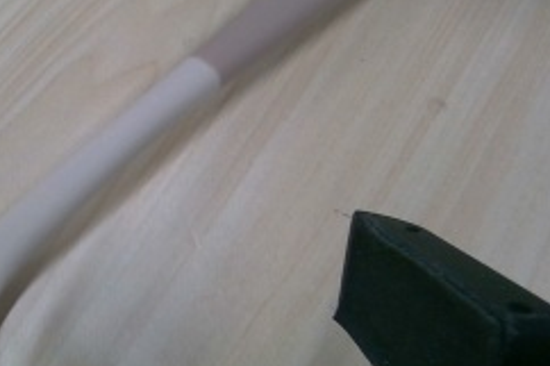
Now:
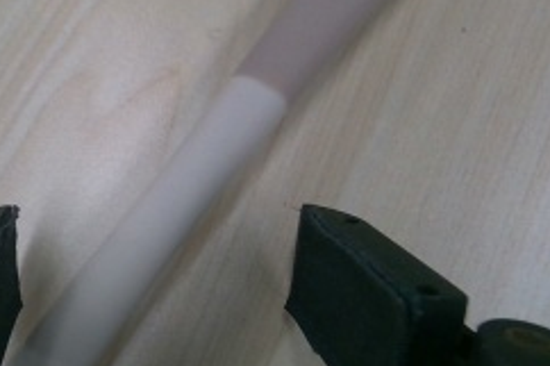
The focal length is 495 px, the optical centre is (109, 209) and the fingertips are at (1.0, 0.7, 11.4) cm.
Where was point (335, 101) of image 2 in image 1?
[261, 89]
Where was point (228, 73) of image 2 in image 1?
[185, 58]
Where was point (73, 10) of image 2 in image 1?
[92, 15]
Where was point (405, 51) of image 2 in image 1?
[319, 67]
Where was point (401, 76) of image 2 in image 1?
[313, 83]
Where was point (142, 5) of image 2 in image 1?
[140, 18]
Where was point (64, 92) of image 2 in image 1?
[77, 64]
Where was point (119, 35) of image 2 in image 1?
[121, 34]
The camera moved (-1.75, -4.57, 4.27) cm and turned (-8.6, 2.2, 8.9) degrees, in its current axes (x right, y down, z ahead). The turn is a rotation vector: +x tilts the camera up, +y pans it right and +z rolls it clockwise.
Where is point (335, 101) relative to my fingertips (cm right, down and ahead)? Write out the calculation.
Same point in image 1: (261, 89)
Lens distortion: small
Without the rotation = (261, 89) rotated by (8.6, -2.2, -8.9) degrees = (221, -13)
Shift in x = 221 - 335 = -114 px
Pixels from centre = 221 - 109 = 112 px
Depth = (focal length × move right - pixels from centre × move ahead) / shift = (495 × (-1.75) - 112 × 4.27) / (-114) = (-866.25 - 478.24) / (-114) = -1344.49 / (-114) = 11.8 cm
Right of the camera = (x - centre x) × depth / focal length = (335 - 109) × 11.8 / 495 = 5.4 cm
Down from the camera = (y - centre y) × depth / focal length = (101 - 209) × 11.8 / 495 = -2.6 cm
Offset = (right, down, depth) - fingertips = (5.4, -2.6, 11.8) - (1.0, 0.7, 11.4) = (4.4, -3.3, 0.4) cm
Is that point where the fingertips would close? no
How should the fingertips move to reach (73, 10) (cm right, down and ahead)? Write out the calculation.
Same point in image 1: (92, 15)
Lens distortion: small
Without the rotation = (92, 15) rotated by (8.6, -2.2, -8.9) degrees = (33, -70)
Shift in y = -70 - 10 = -80 px
Pixels from centre = -70 - 209 = -279 px
Depth = (focal length × move down - pixels from centre × move ahead) / shift = (495 × (-4.57) - (-279) × 4.27) / (-80) = (-2262.15 - (-1191.33)) / (-80) = -1070.82 / (-80) = 13.4 cm
Right of the camera = (x - centre x) × depth / focal length = (73 - 109) × 13.4 / 495 = -1.0 cm
Down from the camera = (y - centre y) × depth / focal length = (10 - 209) × 13.4 / 495 = -5.4 cm
Offset = (right, down, depth) - fingertips = (-1.0, -5.4, 13.4) - (1.0, 0.7, 11.4) = (-2.0, -6.1, 2.0) cm
Is that point where the fingertips would close? no
